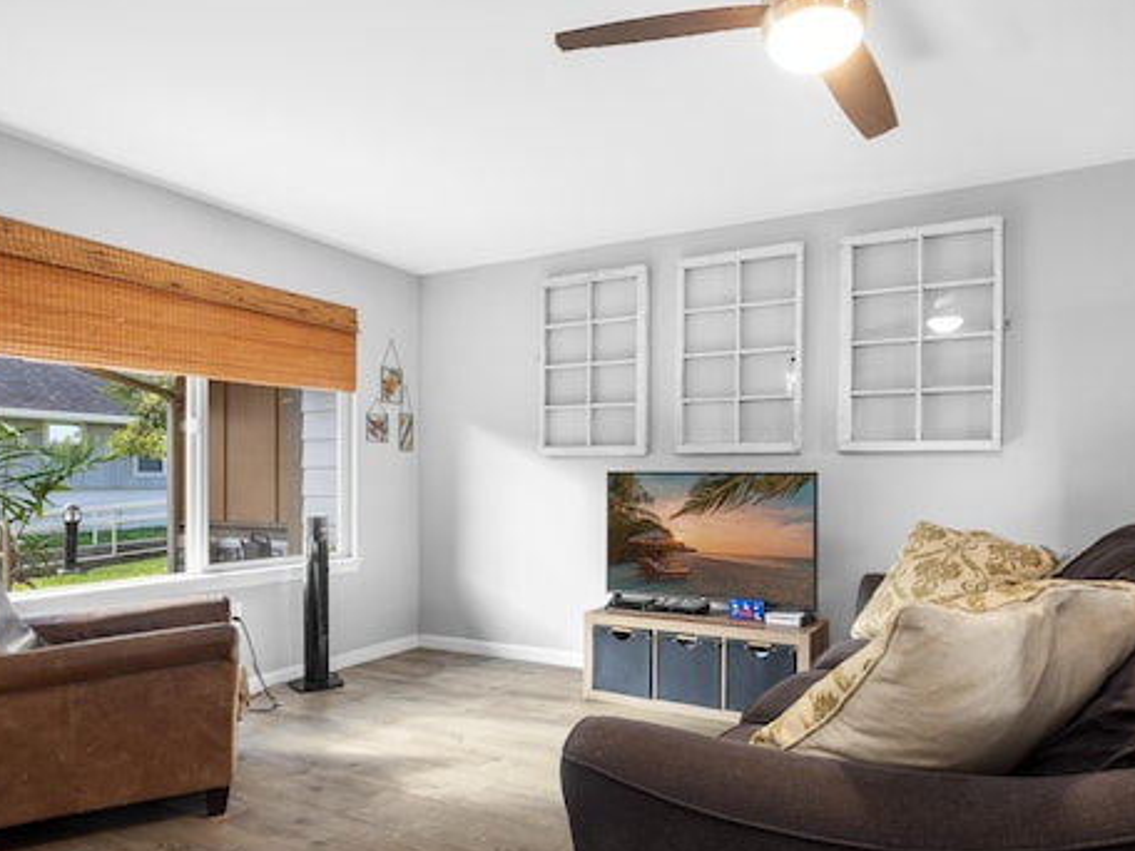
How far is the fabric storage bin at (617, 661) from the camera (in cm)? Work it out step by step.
Edge pixels: (621, 628), (621, 695)
Real span: about 33.6 cm
Span in pixels = 695 - 628 = 67 px
Focal length: about 770 px
Depth = focal length * real span / span in pixels = 770 * 33.6 / 67 = 386.1 cm
